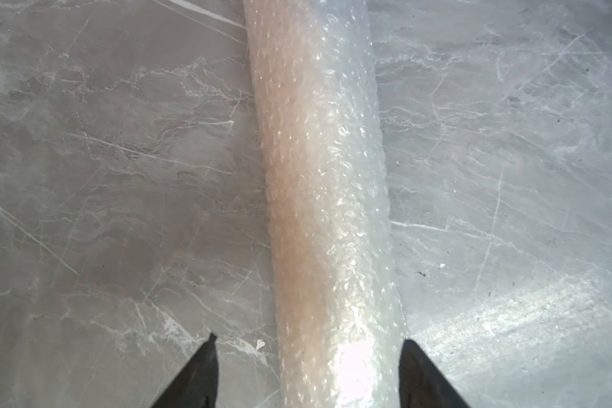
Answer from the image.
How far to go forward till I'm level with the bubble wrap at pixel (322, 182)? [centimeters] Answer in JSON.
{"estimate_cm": 8.1}
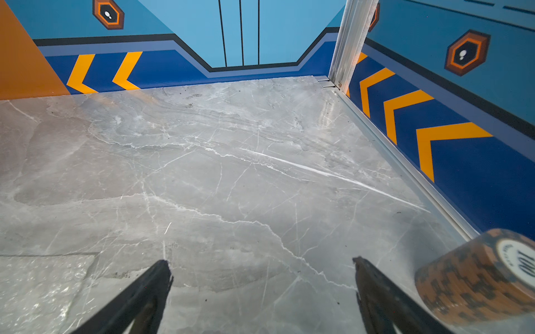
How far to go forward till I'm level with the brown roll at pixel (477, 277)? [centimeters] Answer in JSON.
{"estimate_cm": 1.2}
